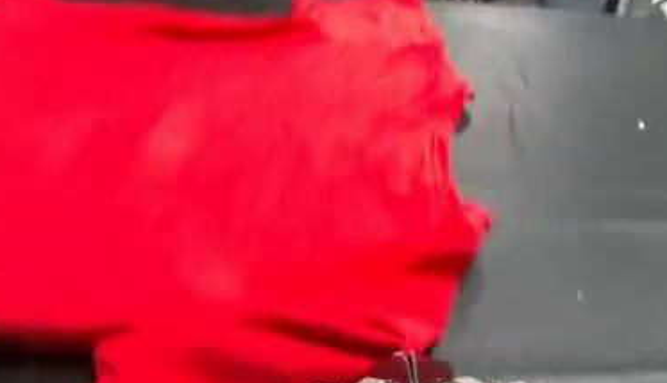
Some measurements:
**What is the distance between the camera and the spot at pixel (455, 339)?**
Estimated at 11.6 in.

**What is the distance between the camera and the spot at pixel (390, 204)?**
Estimated at 14.4 in.

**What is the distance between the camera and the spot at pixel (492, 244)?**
Estimated at 13.9 in.

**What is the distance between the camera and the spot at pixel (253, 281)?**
Estimated at 12.4 in.

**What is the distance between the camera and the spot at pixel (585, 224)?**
Estimated at 14.5 in.

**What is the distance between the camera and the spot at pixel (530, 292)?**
Estimated at 12.6 in.

